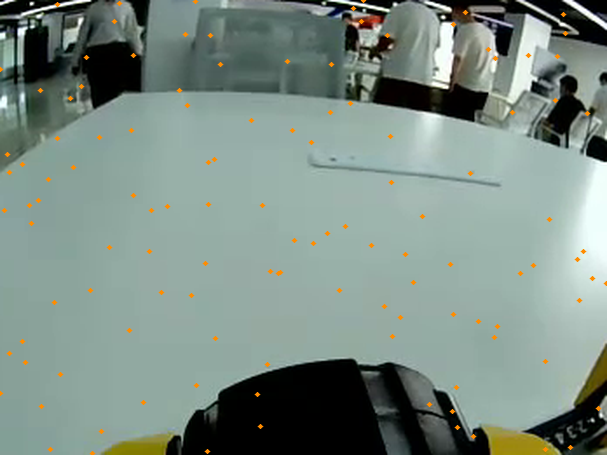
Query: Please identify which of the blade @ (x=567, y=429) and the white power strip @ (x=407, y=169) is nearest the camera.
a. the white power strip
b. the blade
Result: b. the blade
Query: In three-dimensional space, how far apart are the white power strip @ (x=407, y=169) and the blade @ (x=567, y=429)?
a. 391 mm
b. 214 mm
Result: a. 391 mm
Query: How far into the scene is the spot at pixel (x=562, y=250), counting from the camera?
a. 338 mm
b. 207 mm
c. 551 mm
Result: a. 338 mm
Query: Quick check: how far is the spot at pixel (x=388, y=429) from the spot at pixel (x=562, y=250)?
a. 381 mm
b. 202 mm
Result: a. 381 mm
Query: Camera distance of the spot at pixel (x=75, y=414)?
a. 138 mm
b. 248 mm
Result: a. 138 mm
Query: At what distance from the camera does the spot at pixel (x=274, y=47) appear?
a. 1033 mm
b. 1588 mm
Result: a. 1033 mm
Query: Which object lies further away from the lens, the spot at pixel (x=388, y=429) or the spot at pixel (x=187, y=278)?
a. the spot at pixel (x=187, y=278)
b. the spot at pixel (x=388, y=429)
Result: a. the spot at pixel (x=187, y=278)
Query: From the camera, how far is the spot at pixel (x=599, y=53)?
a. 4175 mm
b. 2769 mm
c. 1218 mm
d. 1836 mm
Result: a. 4175 mm
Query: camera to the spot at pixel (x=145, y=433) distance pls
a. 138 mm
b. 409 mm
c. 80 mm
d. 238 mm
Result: a. 138 mm
